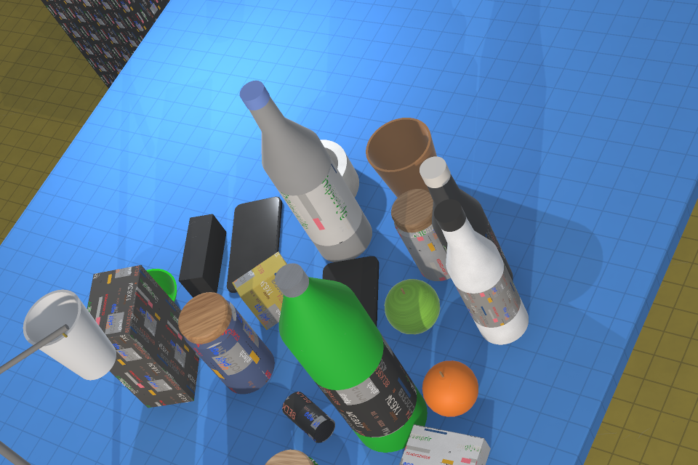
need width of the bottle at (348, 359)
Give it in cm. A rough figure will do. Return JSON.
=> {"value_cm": 8}
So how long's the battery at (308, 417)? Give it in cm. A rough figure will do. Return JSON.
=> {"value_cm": 7}
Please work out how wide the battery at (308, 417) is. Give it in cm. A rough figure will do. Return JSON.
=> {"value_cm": 3}
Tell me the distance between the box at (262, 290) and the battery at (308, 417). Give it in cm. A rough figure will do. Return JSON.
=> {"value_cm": 18}
